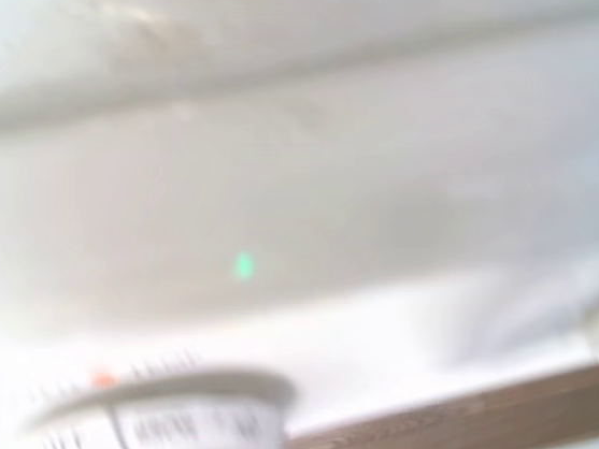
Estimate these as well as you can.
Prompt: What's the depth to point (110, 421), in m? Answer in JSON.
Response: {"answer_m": 0.123}

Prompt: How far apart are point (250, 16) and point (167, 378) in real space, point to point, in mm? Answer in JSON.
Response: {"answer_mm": 69}

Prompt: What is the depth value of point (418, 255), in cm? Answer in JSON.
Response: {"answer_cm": 10.5}

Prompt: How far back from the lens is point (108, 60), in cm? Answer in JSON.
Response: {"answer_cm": 10.3}

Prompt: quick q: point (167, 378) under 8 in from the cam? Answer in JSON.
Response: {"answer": true}

